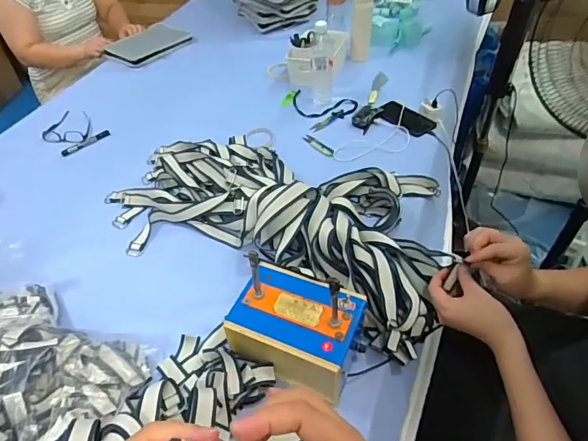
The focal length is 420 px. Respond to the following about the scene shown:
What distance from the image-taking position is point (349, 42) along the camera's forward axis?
55.57 inches

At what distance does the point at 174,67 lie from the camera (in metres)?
1.54

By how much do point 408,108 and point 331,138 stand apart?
0.862ft

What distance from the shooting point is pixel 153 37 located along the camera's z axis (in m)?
1.58

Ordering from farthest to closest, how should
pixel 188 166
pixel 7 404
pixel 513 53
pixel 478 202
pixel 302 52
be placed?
1. pixel 478 202
2. pixel 513 53
3. pixel 302 52
4. pixel 188 166
5. pixel 7 404

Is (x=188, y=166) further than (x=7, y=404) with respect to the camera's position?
Yes

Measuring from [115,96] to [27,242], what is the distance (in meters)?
0.72

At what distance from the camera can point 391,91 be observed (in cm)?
126.6

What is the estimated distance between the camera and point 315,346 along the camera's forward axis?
572 millimetres

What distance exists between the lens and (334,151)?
107.6 centimetres

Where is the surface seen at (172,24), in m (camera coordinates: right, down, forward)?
(-0.489, -0.790, 1.652)

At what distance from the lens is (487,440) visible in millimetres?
685

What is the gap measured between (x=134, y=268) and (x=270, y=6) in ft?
3.94

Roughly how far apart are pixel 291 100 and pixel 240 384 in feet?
2.92

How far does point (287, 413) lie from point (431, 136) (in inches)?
38.42

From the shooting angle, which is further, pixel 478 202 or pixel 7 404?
pixel 478 202

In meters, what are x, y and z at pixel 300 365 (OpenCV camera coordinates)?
(0.009, 0.214, 0.617)

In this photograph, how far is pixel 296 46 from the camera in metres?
1.30

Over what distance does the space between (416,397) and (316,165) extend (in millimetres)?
555

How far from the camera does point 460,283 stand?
67.3cm

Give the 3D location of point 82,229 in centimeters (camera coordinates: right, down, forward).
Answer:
(-47.4, 2.0, 90.3)

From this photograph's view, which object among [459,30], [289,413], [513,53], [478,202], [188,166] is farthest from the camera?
[478,202]

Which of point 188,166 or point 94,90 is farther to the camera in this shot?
point 94,90
